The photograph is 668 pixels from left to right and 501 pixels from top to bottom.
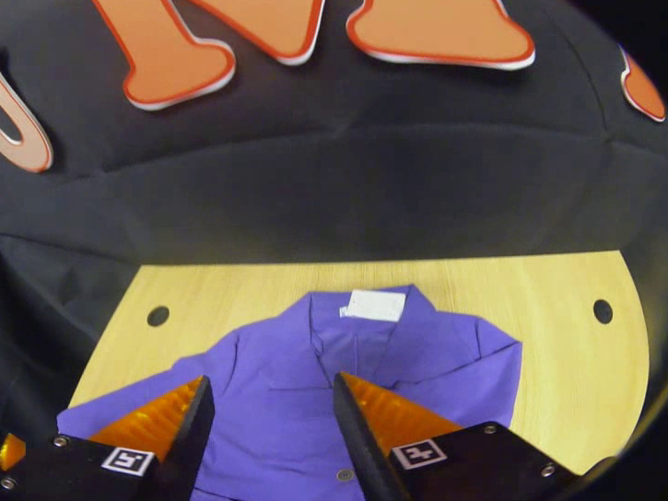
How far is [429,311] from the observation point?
1.418ft

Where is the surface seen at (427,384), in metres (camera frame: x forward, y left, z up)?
(0.353, -0.138, -0.200)

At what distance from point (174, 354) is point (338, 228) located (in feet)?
1.216

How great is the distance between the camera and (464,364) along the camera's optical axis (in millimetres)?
364

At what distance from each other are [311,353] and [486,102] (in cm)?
41.0

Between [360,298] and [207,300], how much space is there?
28.8 centimetres

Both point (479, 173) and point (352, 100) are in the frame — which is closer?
point (352, 100)

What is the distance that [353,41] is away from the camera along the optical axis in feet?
0.564

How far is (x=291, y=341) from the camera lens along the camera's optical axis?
42.6 centimetres

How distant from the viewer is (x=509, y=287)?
45.3 cm

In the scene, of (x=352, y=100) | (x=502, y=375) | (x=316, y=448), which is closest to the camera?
(x=352, y=100)

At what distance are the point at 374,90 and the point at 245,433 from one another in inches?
17.82

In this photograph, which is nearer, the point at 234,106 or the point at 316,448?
the point at 234,106

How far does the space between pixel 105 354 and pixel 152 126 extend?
520mm

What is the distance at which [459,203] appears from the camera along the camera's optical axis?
35.9 centimetres

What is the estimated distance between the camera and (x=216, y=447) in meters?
0.290

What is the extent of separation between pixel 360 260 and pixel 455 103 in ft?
1.167

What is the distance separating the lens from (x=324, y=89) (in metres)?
0.219

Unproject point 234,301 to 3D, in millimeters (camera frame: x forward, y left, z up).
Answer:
(514, 180, -107)

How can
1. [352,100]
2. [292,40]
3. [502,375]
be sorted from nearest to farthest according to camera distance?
[292,40]
[352,100]
[502,375]

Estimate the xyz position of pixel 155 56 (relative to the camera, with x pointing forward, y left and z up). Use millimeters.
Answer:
(166, 136, 194)

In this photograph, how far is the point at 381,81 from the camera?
0.684 feet

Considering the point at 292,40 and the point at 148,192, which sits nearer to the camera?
the point at 292,40
